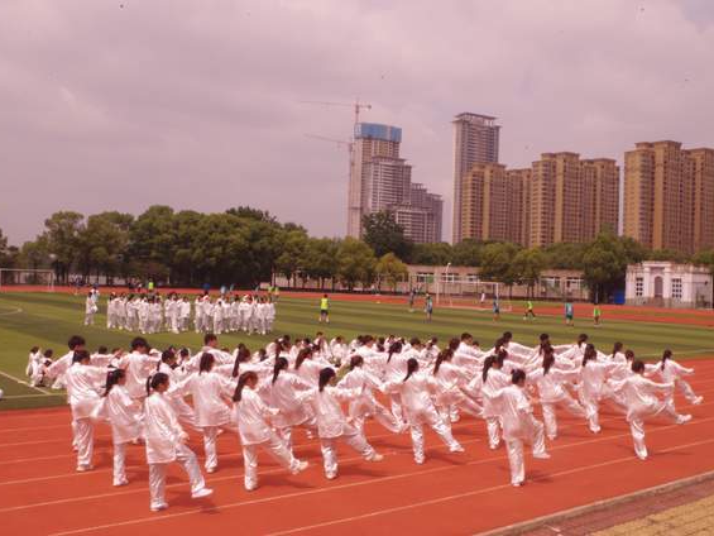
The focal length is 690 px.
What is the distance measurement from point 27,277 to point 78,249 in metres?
6.54

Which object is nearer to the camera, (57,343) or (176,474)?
(176,474)

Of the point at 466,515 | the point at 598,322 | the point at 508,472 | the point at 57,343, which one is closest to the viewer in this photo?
the point at 466,515

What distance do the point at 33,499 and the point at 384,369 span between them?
7538 mm

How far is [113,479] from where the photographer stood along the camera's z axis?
9.52 m

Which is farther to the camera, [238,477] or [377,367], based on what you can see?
[377,367]

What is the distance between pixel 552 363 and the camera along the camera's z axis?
1289cm

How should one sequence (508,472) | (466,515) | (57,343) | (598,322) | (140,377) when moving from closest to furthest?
1. (466,515)
2. (508,472)
3. (140,377)
4. (57,343)
5. (598,322)

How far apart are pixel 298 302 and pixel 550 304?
33.5 metres

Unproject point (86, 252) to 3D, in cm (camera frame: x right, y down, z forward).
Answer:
(-3100, -180, 7887)

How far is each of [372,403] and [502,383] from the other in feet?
6.99

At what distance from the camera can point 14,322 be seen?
30.5 meters

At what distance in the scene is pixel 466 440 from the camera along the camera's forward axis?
41.3 ft

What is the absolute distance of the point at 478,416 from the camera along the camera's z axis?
13.2 m

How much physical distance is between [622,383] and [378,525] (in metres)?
6.14

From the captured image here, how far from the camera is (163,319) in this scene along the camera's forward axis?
31.2m

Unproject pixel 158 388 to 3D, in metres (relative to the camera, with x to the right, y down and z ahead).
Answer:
(-2.51, 1.53, 8.72)

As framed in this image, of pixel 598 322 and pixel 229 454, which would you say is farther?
pixel 598 322

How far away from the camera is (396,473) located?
1022 cm

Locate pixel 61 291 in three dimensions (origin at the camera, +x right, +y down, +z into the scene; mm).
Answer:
(-27493, 2178, 63962)

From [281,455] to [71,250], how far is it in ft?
248

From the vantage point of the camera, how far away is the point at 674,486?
9.87 meters

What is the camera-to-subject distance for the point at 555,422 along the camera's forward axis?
42.4ft
